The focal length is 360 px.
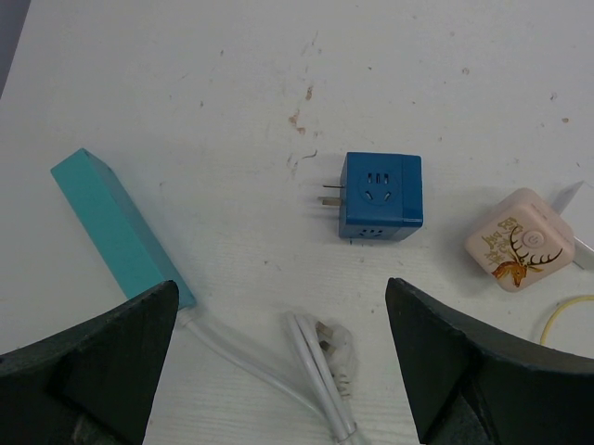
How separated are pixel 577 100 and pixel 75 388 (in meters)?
0.459

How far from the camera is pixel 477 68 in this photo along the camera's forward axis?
36.7cm

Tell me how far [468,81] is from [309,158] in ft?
0.599

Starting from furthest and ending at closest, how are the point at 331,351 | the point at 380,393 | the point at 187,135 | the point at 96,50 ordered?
the point at 96,50
the point at 187,135
the point at 380,393
the point at 331,351

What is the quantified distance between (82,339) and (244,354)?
0.756 feet

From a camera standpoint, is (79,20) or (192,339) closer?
(192,339)

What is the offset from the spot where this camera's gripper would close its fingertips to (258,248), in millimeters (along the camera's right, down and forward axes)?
(-32, -3, 176)

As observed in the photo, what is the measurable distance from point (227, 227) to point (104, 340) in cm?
24.0

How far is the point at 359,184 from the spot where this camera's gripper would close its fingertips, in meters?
0.148

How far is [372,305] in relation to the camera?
1.025 feet

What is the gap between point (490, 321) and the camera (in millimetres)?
309

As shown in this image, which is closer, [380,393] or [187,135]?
[380,393]

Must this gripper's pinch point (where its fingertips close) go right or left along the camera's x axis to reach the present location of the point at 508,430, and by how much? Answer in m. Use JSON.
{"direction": "right", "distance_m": 0.045}

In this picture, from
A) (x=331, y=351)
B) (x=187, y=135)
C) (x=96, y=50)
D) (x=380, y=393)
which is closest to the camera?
(x=331, y=351)

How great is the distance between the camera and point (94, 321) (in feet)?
0.333

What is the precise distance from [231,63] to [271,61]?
4.1 centimetres

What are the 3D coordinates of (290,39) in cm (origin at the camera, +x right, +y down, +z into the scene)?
(-1.4, -19.5, 37.6)

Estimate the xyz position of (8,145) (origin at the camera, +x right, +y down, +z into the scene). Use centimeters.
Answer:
(-28.6, -7.8, 34.8)

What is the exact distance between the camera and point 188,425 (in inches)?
11.42

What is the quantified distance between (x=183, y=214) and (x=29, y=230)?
0.142m

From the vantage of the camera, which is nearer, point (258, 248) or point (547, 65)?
point (258, 248)

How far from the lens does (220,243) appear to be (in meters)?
0.325

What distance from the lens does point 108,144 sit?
34.8cm

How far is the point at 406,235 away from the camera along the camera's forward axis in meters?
0.299

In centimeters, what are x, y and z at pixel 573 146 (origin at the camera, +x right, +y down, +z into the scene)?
(26.2, -7.7, 34.7)

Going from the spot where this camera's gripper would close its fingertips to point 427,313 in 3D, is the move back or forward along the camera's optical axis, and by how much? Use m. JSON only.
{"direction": "back", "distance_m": 0.045}

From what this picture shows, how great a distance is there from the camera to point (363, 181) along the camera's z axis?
27.6 cm
